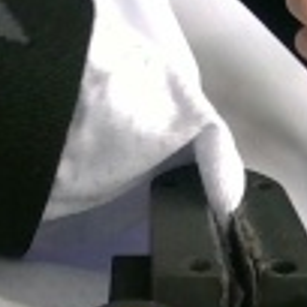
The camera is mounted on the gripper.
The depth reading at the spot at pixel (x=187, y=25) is 355 mm.
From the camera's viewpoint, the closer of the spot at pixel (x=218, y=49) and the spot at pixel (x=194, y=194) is the spot at pixel (x=194, y=194).
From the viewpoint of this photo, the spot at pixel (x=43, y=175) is 91 mm away.
